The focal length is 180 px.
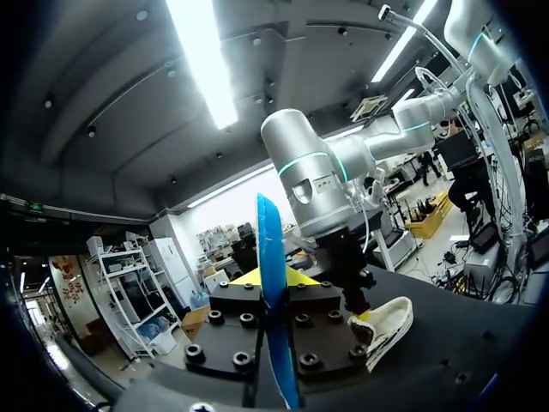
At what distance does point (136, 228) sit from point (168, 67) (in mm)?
4081

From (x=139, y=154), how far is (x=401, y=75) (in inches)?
258.50

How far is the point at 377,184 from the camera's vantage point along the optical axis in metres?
1.722

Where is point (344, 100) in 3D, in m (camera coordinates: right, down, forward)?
(2.036, -3.008, 4.560)

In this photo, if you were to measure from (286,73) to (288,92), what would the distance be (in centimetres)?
52.8

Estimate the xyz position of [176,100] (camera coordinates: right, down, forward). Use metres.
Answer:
(-1.578, -1.586, 2.223)

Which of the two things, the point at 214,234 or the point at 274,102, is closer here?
the point at 274,102

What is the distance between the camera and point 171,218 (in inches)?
172.56

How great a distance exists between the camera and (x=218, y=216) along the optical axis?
16.109ft

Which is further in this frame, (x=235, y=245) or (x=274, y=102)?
(x=235, y=245)

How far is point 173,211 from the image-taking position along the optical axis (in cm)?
467.6

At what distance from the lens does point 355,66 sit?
3.079 meters

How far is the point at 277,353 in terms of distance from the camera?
3.14 inches

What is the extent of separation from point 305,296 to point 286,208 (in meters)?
4.840

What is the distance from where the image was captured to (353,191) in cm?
146.5

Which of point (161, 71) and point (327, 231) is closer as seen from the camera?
point (327, 231)

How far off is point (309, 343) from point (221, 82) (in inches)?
75.69

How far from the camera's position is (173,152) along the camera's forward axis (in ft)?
11.282

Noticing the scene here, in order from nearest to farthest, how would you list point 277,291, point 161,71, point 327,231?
point 277,291 → point 327,231 → point 161,71

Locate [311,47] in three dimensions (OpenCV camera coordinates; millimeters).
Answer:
(625, -2708, 2294)

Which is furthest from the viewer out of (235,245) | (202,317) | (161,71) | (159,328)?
(235,245)

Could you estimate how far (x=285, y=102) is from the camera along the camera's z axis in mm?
3116

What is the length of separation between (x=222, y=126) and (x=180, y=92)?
1007 mm
